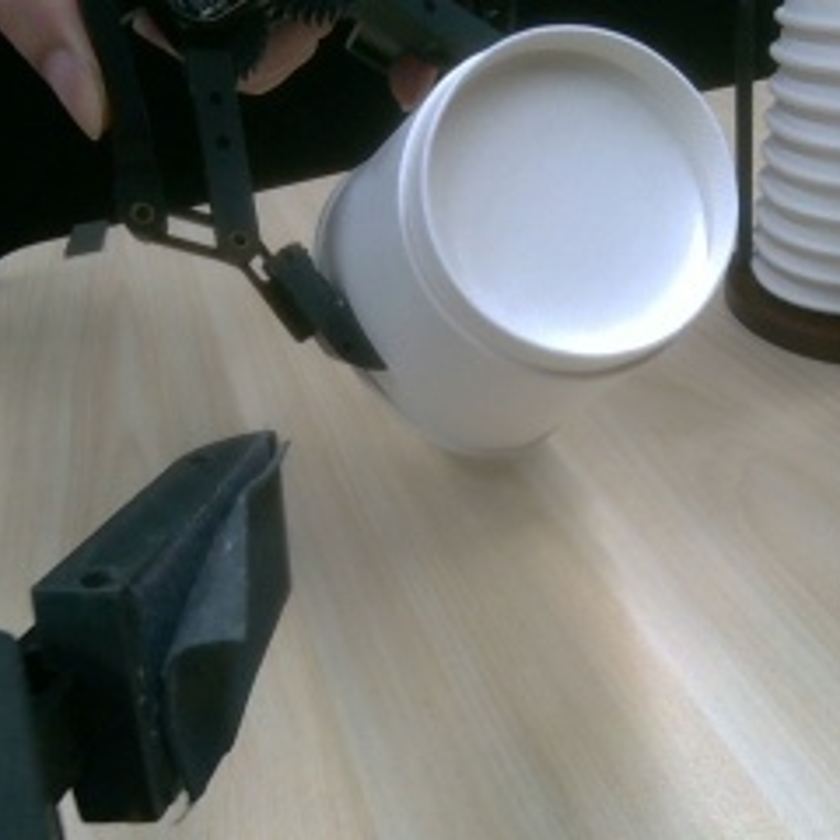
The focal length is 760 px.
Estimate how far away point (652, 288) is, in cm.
13.5
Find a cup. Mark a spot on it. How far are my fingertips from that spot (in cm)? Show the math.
Where the fingertips would meet: pixel (566, 465), depth ≈ 11.2 cm
Cup: pixel (554, 194), depth ≈ 13.2 cm
Ahead = object depth - fingertip depth = 13.2 - 11.2 = 2.0 cm
Right of the fingertips ≈ 0.0 cm
Down from the fingertips ≈ -4.6 cm
Total distance = √(ahead² + right² + down²) = √(2.0² + 0.0² + (-4.6)²) = 5.0 cm
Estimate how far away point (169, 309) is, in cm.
36.7
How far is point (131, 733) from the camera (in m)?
0.064
